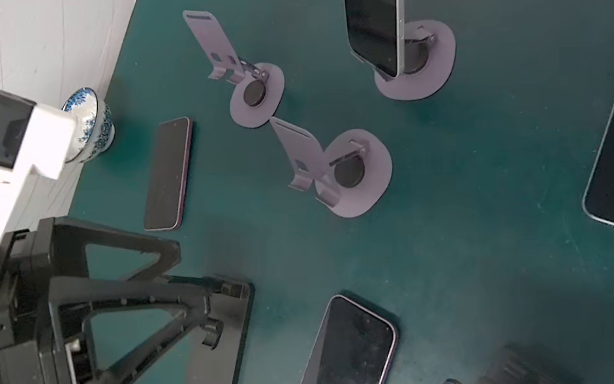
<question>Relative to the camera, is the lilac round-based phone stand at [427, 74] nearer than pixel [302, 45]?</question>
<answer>Yes</answer>
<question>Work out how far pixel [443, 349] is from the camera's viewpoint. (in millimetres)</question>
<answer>Approximately 377 mm</answer>
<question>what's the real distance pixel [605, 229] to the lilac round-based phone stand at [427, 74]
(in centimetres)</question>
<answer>Approximately 19.5 cm</answer>
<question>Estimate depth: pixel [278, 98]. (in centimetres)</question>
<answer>Approximately 53.8 cm</answer>
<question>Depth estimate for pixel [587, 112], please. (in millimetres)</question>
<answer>Approximately 361 mm</answer>
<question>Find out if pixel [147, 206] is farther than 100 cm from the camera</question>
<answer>No</answer>
